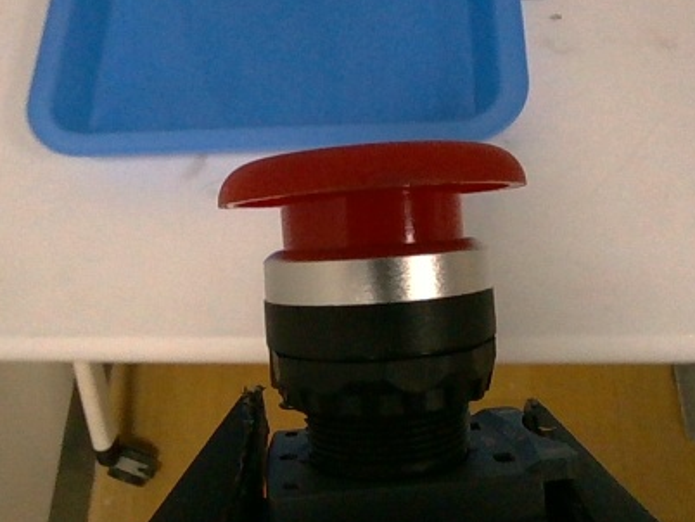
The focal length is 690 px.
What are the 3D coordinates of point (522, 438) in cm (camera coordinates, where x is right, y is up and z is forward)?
(2.2, -2.2, 8.8)

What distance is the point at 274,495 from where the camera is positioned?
0.077 m

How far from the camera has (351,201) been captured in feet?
0.265

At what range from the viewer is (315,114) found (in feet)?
1.249

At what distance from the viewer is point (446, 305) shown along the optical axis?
3.17 inches

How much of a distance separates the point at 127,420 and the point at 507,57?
3.219 feet

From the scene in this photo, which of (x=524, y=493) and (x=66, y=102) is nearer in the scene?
(x=524, y=493)

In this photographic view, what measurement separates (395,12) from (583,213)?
159 millimetres

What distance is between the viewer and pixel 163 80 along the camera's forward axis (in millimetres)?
398

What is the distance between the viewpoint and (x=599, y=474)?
83mm

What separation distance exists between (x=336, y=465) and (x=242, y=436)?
0.041 ft

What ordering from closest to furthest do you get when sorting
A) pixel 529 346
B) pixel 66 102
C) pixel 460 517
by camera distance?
pixel 460 517 < pixel 529 346 < pixel 66 102

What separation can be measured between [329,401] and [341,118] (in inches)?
12.33

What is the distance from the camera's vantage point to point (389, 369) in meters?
0.078

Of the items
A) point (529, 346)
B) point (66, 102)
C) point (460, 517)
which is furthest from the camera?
point (66, 102)

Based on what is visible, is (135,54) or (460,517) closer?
(460,517)

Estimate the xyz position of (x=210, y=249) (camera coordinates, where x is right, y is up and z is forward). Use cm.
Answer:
(-7.2, 0.6, 35.8)

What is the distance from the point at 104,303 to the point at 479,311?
304 mm

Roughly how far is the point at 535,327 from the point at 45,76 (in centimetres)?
28.9

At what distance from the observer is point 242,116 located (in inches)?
15.13

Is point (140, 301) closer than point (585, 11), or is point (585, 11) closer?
point (140, 301)

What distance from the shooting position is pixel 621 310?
0.332 meters

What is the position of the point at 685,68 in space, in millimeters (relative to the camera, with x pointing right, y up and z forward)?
(181, 104, 375)
